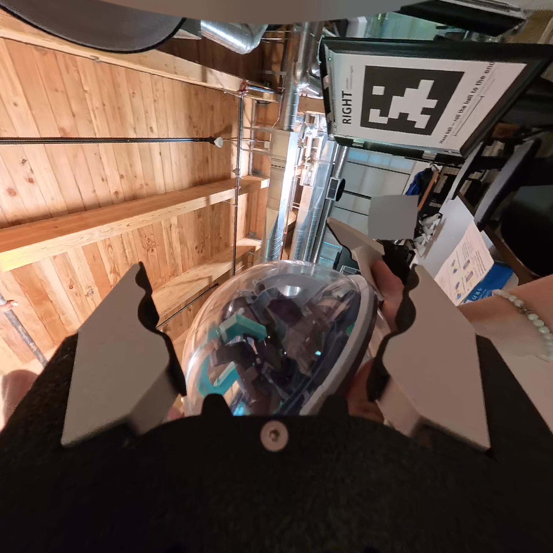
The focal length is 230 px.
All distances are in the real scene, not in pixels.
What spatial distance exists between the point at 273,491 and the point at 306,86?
3776 mm

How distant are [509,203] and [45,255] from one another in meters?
2.804

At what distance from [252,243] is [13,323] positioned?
11.794ft

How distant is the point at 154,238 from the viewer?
115.18 inches

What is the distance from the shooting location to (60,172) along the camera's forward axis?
1893mm

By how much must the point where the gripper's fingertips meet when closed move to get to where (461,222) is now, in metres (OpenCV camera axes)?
(0.776, -0.213, 0.820)

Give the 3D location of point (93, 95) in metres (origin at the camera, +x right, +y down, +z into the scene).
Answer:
(-1.493, -1.479, 1.893)

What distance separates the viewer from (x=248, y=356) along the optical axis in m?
0.132

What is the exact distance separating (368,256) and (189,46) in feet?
11.243

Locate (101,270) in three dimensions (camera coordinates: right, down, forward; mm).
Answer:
(-1872, -63, 2479)

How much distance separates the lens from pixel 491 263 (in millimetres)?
504

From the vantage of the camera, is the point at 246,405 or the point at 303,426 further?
the point at 246,405

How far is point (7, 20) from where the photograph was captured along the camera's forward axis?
3.914 ft

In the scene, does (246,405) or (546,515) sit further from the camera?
(246,405)

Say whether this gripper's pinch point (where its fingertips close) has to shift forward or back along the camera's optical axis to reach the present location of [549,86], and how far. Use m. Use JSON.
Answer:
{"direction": "forward", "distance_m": 0.413}

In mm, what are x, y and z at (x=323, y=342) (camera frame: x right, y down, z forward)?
(26, 36, 128)

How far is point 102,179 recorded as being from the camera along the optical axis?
2.183 m

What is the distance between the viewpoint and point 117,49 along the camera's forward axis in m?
0.208

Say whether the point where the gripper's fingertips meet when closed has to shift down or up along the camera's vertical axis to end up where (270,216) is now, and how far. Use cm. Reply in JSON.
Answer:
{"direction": "up", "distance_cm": 102.8}

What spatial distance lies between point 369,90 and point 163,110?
2796 mm

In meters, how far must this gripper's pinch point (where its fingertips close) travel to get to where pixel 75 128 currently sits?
2.641

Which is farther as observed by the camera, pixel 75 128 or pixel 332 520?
pixel 75 128

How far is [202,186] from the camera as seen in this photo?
128.64 inches

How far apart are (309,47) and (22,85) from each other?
2.714 metres

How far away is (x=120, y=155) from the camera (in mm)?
2239

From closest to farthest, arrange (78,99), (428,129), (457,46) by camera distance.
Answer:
(457,46) < (428,129) < (78,99)

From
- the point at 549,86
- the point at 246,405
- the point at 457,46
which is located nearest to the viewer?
the point at 246,405
